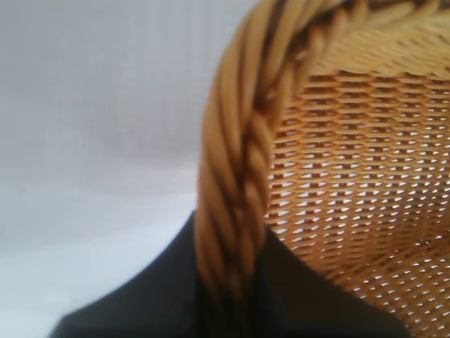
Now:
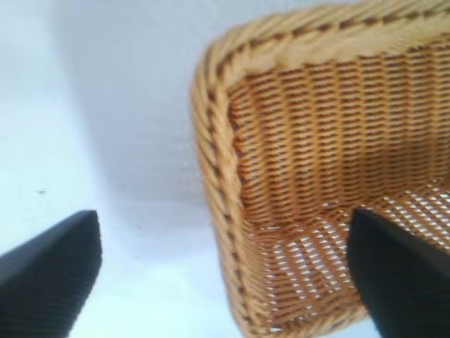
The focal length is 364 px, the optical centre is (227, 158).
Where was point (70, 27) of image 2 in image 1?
out of view
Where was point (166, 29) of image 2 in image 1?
out of view
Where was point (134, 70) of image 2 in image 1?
out of view
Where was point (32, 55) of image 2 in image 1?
out of view
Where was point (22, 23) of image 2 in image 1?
out of view
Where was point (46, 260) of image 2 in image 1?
on the gripper
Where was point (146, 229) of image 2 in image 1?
[69, 185]
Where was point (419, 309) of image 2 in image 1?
on the gripper
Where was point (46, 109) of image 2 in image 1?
out of view
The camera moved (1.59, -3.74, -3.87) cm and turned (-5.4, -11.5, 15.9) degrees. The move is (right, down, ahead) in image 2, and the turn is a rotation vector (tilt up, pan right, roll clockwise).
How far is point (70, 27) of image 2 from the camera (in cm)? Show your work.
Match in image 1: out of view, so can't triangulate
Estimated depth ≈ 20.9 cm
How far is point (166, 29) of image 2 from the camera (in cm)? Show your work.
Match in image 1: out of view, so can't triangulate
Estimated depth ≈ 22.5 cm
